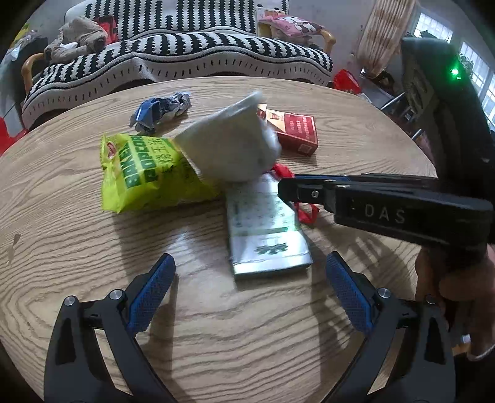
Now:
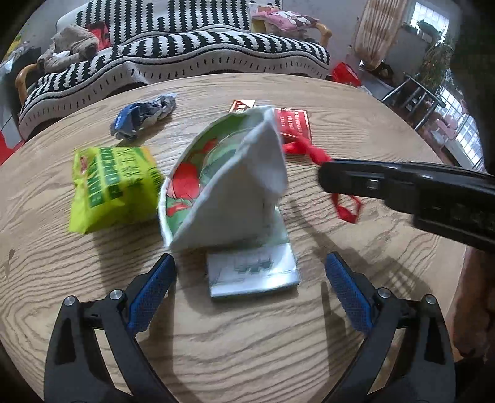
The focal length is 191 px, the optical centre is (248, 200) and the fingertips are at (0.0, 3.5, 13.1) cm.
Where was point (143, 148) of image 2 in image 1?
[170, 140]
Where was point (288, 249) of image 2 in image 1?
[300, 235]
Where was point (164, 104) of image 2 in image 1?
[182, 102]
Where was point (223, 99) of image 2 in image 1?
[235, 101]
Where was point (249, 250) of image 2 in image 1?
[267, 234]
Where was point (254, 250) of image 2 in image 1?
[272, 234]
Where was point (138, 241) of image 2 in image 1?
[160, 226]
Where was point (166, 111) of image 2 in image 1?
[183, 108]
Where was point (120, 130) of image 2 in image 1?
[141, 123]
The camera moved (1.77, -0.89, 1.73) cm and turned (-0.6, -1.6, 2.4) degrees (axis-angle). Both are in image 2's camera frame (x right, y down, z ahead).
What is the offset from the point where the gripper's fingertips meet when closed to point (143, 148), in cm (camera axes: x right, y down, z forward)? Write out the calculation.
Match in image 1: (170, 140)
Lens distortion: too large to triangulate
Depth ≈ 12.2 cm
Right of the camera ≈ -7.8 cm
Down from the camera ≈ -3.8 cm
From the fingertips = (right, down, depth) - fingertips = (-7.8, -3.8, 12.2) - (0.0, 3.5, 13.1) = (-7.8, -7.3, -0.9) cm
Between the fingers? no
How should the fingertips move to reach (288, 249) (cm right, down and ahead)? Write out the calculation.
Match in image 1: (300, 235)
Lens distortion: too large to triangulate
Depth ≈ 11.4 cm
Right of the camera = (x - centre x) × depth / focal length = (288 - 248) × 11.4 / 191 = 2.4 cm
Down from the camera = (y - centre y) × depth / focal length = (249 - 200) × 11.4 / 191 = 2.9 cm
From the fingertips = (right, down, depth) - fingertips = (2.4, 2.9, 11.4) - (0.0, 3.5, 13.1) = (2.4, -0.6, -1.7) cm
Between the fingers? maybe
